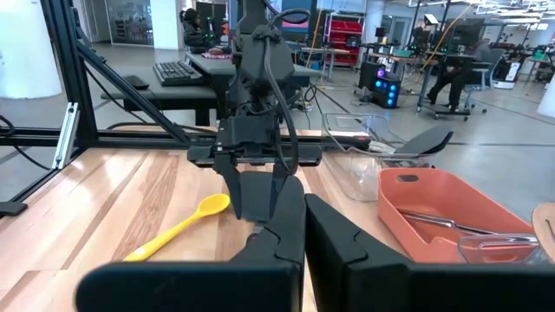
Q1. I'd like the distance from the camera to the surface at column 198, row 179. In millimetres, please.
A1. Around 569 millimetres

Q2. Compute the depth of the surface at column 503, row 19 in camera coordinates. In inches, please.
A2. Around 193.7 inches

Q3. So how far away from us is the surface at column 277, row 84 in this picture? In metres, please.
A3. Around 0.331 metres

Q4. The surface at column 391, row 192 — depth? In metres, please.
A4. Around 0.513 metres

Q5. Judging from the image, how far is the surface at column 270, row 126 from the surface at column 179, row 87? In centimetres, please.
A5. Around 78.6 centimetres

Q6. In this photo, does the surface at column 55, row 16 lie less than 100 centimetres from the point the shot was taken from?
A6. Yep

